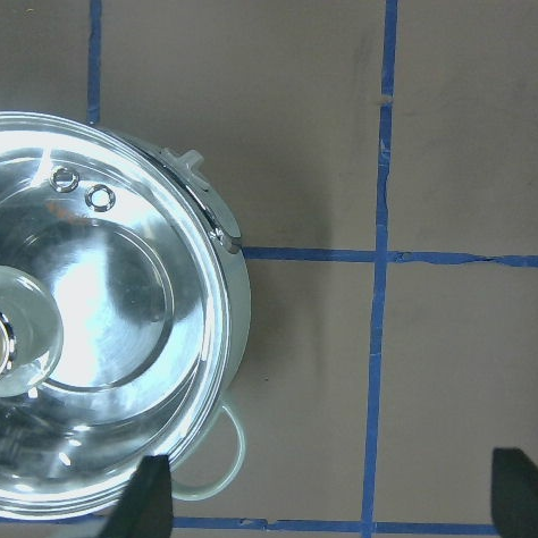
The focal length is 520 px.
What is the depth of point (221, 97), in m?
0.432
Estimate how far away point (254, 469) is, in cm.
45.4
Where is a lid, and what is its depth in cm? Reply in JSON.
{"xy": [112, 229], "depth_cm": 39.4}
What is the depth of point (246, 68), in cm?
43.0
